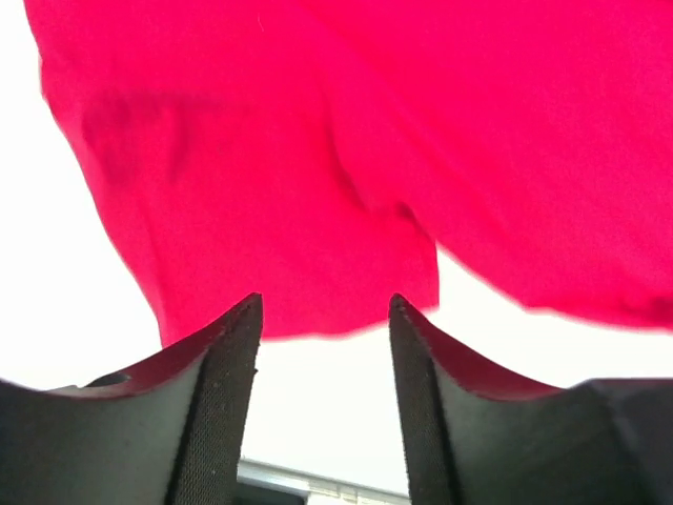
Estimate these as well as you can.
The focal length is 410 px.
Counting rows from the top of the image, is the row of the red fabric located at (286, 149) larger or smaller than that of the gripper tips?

smaller

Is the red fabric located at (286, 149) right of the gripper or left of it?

left

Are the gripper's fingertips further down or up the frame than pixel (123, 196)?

down

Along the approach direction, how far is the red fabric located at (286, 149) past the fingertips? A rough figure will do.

~11 centimetres

